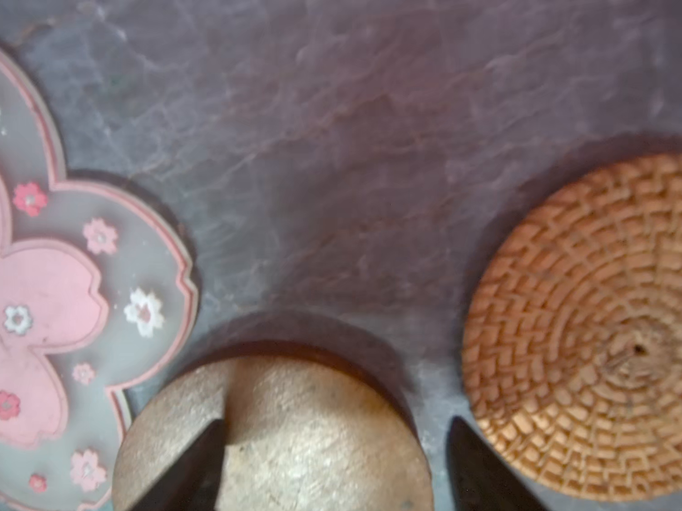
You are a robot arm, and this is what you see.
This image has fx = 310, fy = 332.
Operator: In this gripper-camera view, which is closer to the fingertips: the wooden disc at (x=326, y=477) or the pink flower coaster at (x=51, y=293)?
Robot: The wooden disc.
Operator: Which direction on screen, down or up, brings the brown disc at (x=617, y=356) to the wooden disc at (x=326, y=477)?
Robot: Down.
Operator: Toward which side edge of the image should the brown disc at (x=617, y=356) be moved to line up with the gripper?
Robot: Left.
